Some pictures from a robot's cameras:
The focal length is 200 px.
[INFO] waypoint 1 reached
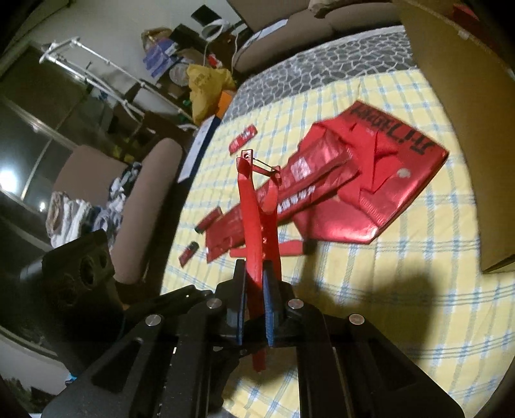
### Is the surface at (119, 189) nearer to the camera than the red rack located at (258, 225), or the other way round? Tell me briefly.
The red rack located at (258, 225), it seems.

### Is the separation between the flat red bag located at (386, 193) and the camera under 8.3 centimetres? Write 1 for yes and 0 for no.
0

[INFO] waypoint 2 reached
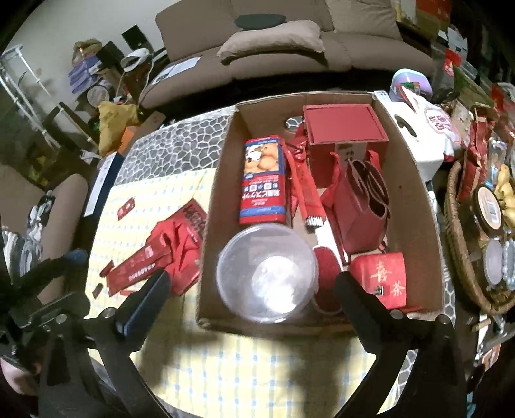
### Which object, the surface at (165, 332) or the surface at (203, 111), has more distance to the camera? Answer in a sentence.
The more distant is the surface at (203, 111).

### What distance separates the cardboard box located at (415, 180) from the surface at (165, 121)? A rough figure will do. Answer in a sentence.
It comes to 132 centimetres.

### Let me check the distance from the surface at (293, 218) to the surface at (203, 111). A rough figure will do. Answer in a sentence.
I'd say 105 centimetres.

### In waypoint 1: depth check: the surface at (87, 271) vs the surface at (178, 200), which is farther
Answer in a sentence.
The surface at (178, 200) lies farther out.

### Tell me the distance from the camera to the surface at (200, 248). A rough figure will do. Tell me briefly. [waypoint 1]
Looks like 33 centimetres.

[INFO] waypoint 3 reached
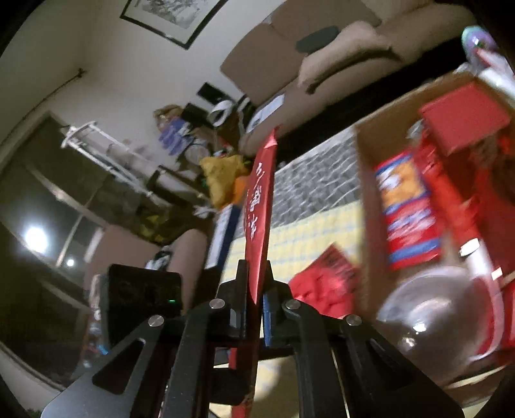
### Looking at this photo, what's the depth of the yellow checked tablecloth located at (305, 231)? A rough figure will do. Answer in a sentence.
That's 43 centimetres.

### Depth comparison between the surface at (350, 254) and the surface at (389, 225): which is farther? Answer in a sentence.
The surface at (350, 254) is further.

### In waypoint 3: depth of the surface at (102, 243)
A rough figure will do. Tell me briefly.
Approximately 118 centimetres.

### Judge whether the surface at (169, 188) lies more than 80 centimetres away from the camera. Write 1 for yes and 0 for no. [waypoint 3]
1

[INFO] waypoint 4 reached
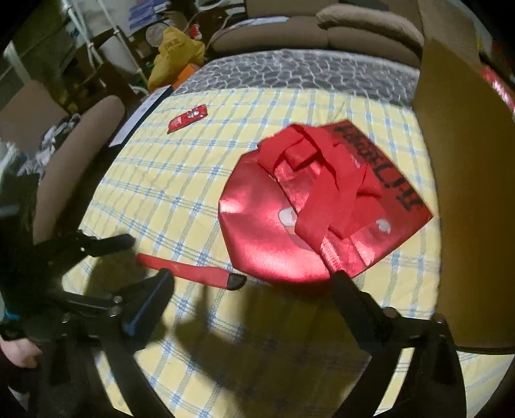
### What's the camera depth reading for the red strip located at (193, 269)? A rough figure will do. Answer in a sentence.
That's 17 centimetres.

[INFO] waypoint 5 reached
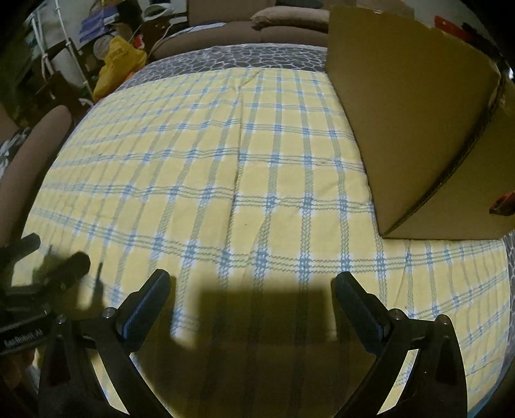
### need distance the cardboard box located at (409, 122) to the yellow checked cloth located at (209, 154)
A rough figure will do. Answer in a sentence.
The distance is about 16 centimetres.

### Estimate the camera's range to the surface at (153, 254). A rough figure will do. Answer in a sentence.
The depth is 13 centimetres.

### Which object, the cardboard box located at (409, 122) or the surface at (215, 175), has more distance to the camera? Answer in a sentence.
The surface at (215, 175), it's more distant.

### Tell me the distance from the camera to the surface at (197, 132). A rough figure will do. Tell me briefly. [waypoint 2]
54 centimetres or so.

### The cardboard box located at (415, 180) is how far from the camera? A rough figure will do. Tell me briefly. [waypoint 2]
18 centimetres from the camera.

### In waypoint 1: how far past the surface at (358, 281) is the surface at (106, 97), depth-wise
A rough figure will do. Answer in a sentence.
Depth difference is 70 centimetres.

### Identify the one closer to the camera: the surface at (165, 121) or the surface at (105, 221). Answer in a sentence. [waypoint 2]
The nearer one is the surface at (105, 221).

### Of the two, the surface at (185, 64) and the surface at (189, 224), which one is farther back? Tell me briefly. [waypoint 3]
The surface at (185, 64).

